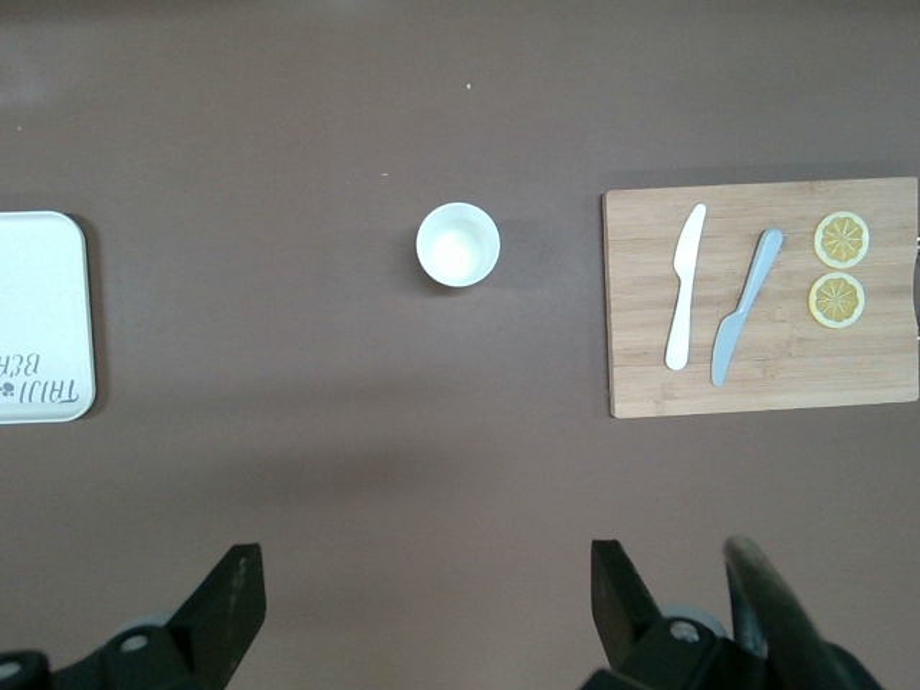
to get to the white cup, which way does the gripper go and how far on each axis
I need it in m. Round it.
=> Right 0.01 m, up 0.12 m, forward 0.42 m.
